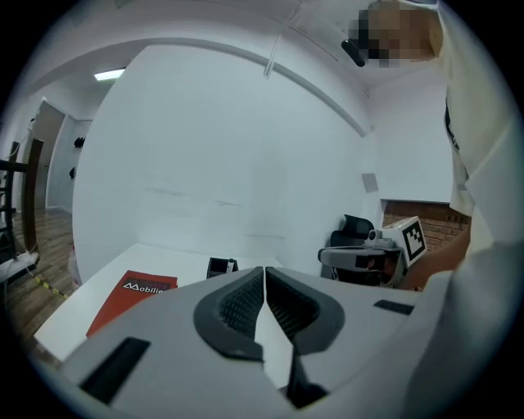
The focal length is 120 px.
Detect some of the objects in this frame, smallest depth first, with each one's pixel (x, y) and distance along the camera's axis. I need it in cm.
small black box: [216, 267], 33.8 cm
black office chair: [354, 231], 91.3 cm

